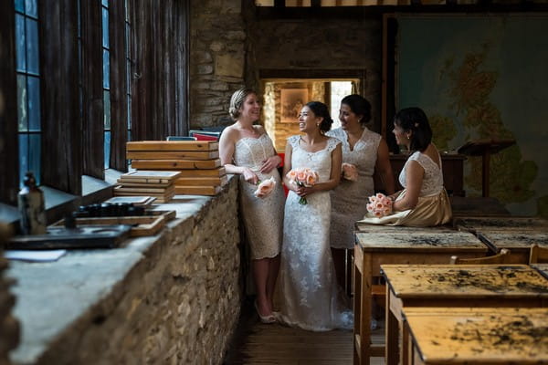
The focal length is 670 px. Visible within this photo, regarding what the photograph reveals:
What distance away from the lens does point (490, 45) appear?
9062 millimetres

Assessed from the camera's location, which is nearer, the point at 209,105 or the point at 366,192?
the point at 366,192

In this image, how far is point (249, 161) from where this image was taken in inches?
222

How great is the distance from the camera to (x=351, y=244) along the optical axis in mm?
5887

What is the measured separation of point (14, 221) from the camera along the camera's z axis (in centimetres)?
247

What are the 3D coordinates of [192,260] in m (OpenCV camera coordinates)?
(-0.41, 0.39, 3.35)

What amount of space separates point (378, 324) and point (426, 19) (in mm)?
4996

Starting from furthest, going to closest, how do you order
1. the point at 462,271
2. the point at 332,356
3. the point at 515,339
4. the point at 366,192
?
the point at 366,192 → the point at 332,356 → the point at 462,271 → the point at 515,339

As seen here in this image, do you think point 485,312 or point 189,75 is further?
point 189,75

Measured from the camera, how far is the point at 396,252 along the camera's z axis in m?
3.88

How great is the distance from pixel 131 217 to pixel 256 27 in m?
6.68

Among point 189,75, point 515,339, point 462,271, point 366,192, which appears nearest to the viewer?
point 515,339

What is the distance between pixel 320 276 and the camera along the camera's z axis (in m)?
5.64

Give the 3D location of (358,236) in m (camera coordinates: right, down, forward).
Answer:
(0.54, 0.35, 4.23)

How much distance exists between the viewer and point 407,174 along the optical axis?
16.1 ft

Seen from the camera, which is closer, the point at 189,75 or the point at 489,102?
the point at 189,75

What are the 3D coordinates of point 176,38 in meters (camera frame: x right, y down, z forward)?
(-0.98, -1.45, 6.70)

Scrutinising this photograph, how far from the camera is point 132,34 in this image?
5.05 m

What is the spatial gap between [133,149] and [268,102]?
1242 cm

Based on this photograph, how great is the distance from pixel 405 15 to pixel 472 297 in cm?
698

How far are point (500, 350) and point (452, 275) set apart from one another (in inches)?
40.6

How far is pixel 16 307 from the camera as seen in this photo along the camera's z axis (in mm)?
1624

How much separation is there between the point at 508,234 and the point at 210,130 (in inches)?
141
